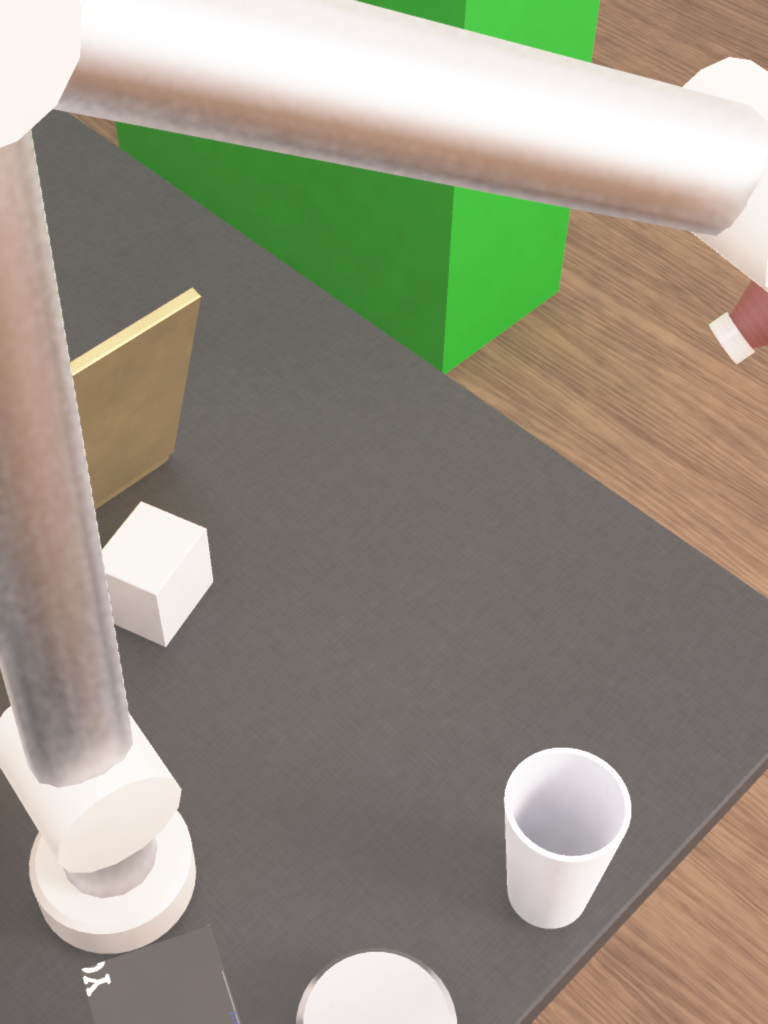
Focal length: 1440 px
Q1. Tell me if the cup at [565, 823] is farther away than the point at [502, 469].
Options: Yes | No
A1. No

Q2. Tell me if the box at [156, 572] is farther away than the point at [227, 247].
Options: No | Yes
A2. No

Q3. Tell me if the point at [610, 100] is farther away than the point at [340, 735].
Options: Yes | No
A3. No

